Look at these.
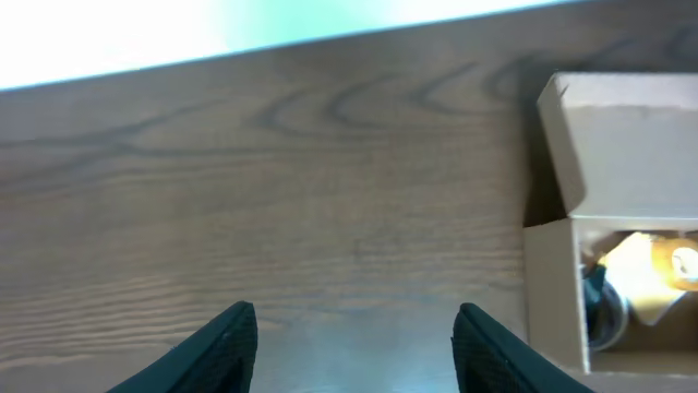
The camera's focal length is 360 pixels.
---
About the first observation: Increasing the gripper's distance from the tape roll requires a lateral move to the left.
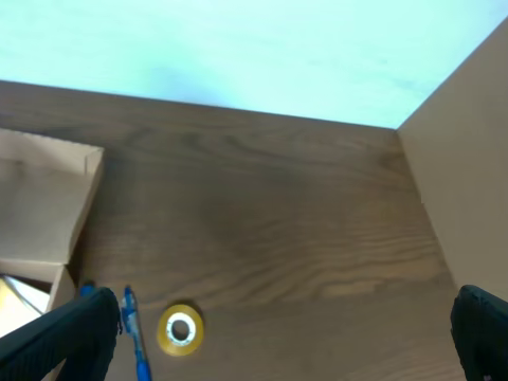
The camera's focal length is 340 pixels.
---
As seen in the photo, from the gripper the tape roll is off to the left.
